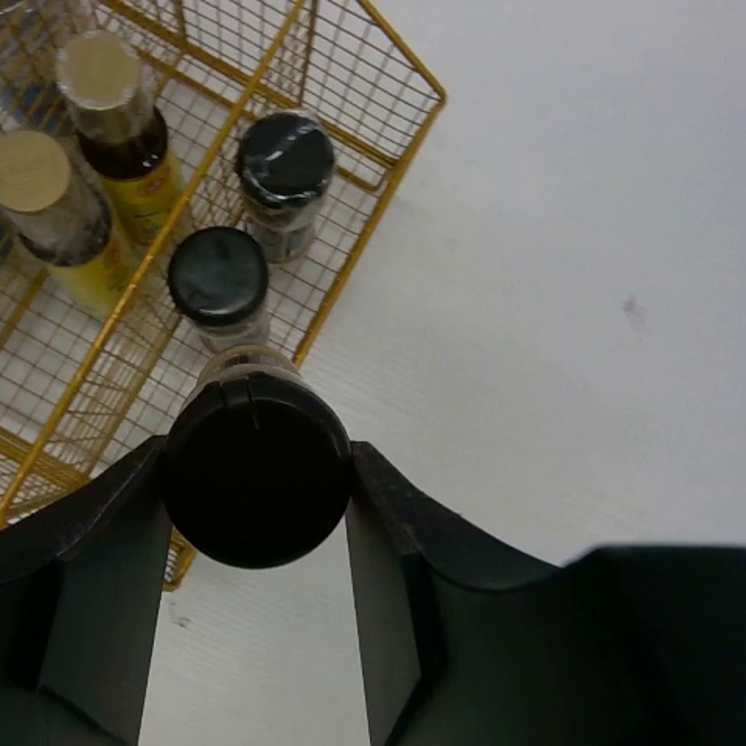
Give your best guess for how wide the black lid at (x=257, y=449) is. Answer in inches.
approx. 1.5 in

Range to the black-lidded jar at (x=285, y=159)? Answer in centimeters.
approx. 24.8 cm

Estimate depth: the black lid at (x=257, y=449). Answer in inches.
approx. 5.0 in

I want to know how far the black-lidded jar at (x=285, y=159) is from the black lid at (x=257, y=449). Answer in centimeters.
approx. 16.2 cm

